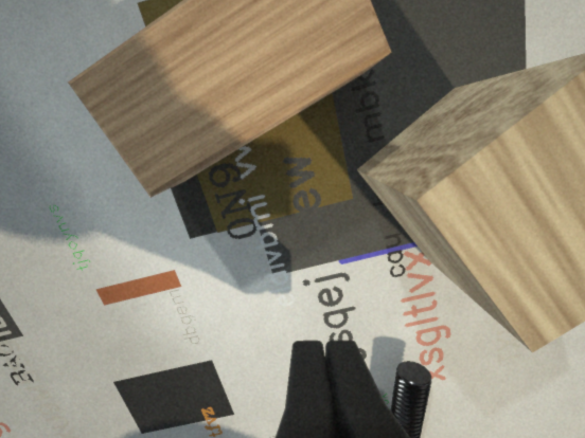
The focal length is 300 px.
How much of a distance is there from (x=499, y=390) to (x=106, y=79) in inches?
6.75

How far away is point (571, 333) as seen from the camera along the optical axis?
0.117 metres

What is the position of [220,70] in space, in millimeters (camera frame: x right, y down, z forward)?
(-15, -31, 65)

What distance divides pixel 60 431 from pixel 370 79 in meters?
0.184

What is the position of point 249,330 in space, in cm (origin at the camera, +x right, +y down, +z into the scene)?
(-1.7, 4.3, 11.3)

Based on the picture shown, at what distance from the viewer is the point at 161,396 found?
0.121 m

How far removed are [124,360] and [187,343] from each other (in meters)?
0.027

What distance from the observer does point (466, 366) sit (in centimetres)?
12.0

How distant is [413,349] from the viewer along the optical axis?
0.385 feet

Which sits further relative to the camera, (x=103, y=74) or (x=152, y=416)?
(x=152, y=416)

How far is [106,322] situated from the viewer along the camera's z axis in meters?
0.111

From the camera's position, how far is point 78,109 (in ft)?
0.299

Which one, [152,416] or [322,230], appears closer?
[322,230]

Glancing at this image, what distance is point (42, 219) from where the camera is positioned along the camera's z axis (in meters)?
0.100

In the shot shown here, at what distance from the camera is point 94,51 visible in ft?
0.286

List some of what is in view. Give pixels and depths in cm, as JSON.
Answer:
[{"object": "bolt", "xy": [411, 397], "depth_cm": 10.3}, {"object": "block", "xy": [520, 192], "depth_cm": 5.4}]
